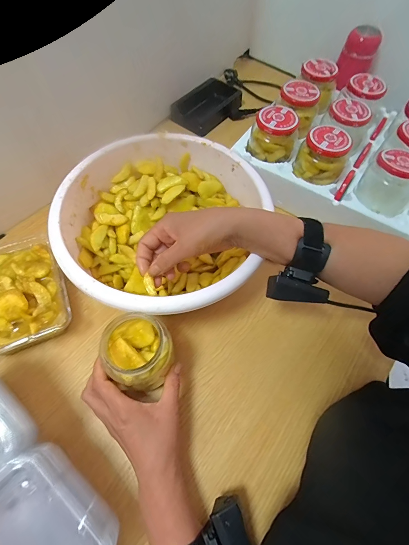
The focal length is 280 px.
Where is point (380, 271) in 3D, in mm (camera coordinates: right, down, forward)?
(191, -1, 307)

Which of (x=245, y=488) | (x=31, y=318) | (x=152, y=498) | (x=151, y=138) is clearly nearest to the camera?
(x=152, y=498)

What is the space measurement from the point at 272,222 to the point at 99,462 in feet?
1.168

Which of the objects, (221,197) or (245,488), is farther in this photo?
(221,197)

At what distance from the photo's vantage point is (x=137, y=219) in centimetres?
46.2

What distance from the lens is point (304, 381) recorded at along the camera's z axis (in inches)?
16.00

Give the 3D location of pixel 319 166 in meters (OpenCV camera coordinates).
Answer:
(0.192, -0.176, 0.474)

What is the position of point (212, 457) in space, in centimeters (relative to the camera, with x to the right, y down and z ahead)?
(1.1, 23.2, 35.8)

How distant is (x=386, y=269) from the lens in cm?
30.4

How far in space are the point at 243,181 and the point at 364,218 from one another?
209 mm

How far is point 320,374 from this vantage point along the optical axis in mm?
411

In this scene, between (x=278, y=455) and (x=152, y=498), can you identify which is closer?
(x=152, y=498)

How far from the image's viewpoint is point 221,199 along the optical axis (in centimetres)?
48.2

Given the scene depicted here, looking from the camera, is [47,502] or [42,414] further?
[42,414]

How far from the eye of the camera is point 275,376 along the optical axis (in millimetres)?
410

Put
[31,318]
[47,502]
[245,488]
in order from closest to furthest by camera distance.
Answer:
[47,502]
[245,488]
[31,318]

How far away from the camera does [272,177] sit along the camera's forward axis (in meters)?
0.510

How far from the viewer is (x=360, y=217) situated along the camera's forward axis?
0.467 metres

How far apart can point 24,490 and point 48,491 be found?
21mm

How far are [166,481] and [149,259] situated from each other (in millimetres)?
246

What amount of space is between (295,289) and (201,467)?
0.817ft

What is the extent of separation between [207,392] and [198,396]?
1.4 centimetres

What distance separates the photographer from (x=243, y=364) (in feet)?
1.355
